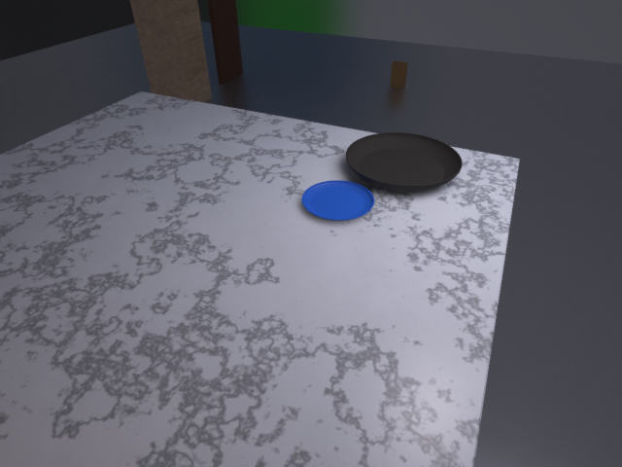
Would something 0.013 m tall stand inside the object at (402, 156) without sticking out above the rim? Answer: yes
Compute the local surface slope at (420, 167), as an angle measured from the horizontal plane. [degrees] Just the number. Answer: 0
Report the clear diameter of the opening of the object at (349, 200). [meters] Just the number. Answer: 0.128
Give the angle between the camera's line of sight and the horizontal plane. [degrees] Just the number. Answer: 37
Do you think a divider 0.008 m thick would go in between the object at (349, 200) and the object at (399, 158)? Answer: yes
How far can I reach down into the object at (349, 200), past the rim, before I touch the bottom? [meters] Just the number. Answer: 0.007
